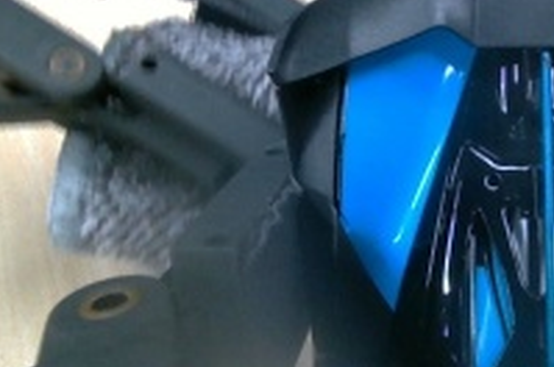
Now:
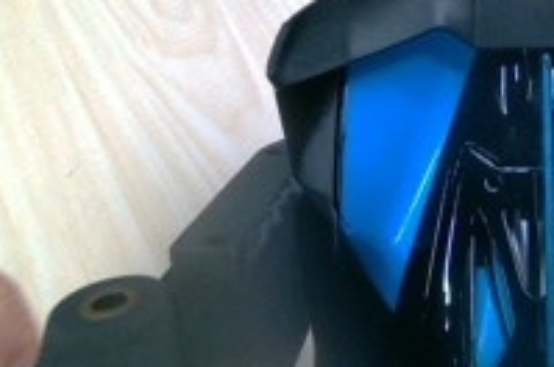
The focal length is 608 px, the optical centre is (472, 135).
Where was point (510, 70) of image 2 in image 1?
moved
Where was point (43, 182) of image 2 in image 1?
hidden
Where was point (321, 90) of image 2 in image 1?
on the gripper
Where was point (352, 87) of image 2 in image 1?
moved
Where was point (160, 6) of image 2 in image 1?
out of view
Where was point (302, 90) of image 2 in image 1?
on the gripper
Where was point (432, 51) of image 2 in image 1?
moved
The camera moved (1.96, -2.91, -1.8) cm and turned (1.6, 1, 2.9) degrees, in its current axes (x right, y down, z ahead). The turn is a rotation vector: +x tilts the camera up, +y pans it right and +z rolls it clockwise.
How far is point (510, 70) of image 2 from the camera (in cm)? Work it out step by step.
In image 1: it moved, so can't triangulate
Depth ~ 7.5 cm
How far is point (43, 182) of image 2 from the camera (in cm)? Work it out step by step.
In image 1: hidden, so can't triangulate
Depth ~ 26.5 cm
